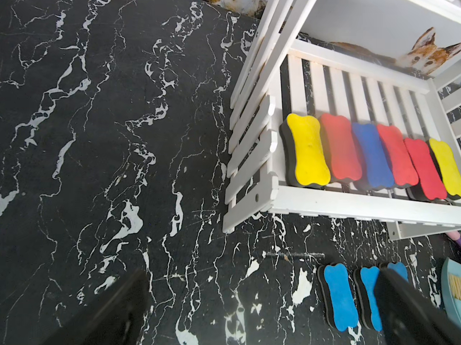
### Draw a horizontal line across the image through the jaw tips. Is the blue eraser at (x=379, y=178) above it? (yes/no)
Yes.

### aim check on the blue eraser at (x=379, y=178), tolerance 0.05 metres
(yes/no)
No

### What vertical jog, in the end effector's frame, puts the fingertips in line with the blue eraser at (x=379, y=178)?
The gripper's vertical error to the blue eraser at (x=379, y=178), expressed in its own frame, is 5.1 centimetres down.

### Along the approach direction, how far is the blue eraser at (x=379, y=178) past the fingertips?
The forward distance from the fingertips along the gripper's axis to the blue eraser at (x=379, y=178) is 14.3 centimetres.

